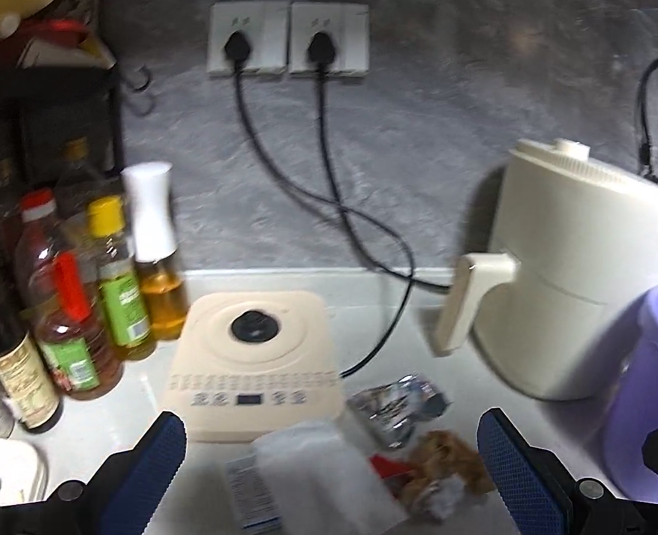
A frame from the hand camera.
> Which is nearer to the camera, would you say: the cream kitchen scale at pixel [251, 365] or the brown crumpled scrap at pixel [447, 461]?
the brown crumpled scrap
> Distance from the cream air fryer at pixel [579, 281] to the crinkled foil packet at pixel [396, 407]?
20.5 centimeters
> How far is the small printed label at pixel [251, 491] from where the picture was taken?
22.7 centimeters
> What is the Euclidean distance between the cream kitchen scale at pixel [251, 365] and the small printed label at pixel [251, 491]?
13.9 centimeters
